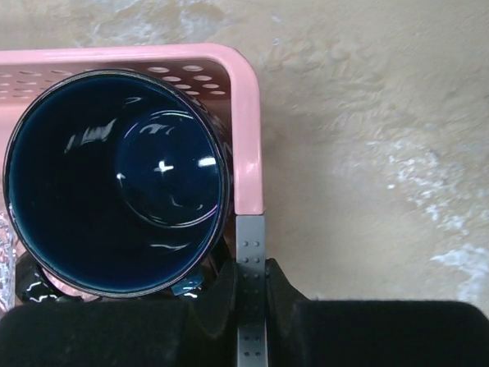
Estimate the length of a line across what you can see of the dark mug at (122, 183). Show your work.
Real size ~ 9.0 cm
Opposite edges: (4, 189), (231, 178)
Size in the image = sqrt((231 - 4)**2 + (189 - 178)**2) = 227 px
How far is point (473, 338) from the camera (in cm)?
3.1
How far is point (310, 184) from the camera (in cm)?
21.4
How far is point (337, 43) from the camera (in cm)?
20.7
